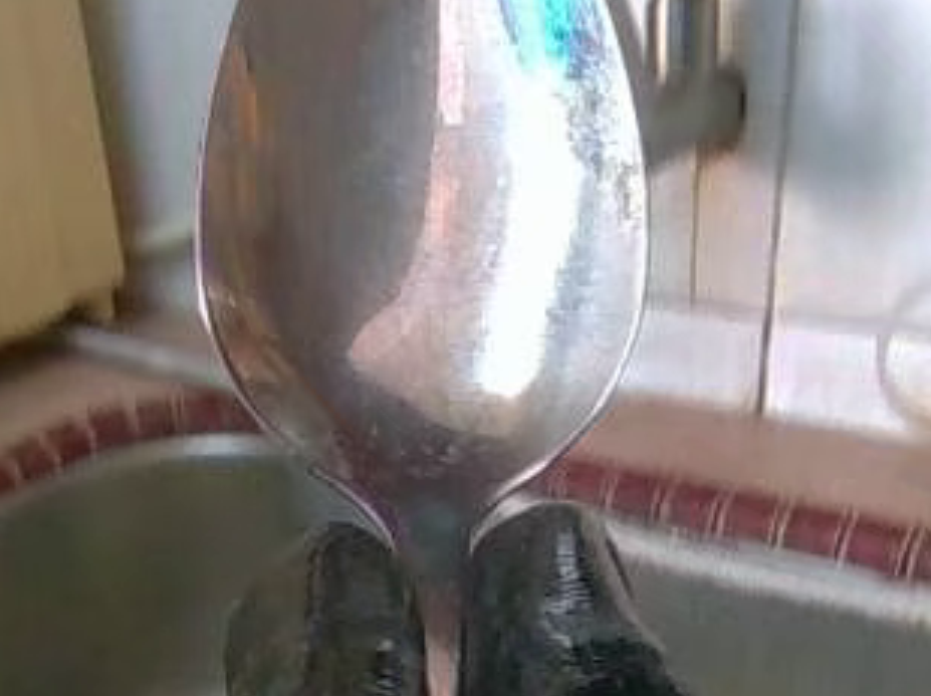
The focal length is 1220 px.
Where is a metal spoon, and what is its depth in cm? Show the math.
Location: (423, 197)
Endpoints: (215, 337), (634, 337)
Apparent size = 634 - 215 = 419 px
True size ≈ 4.0 cm
Depth = focal length * true size / apparent size = 1220 * 4.0 / 419 = 11.6 cm
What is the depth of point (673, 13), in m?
0.369
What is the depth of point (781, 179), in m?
0.408
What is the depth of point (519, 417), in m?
0.114
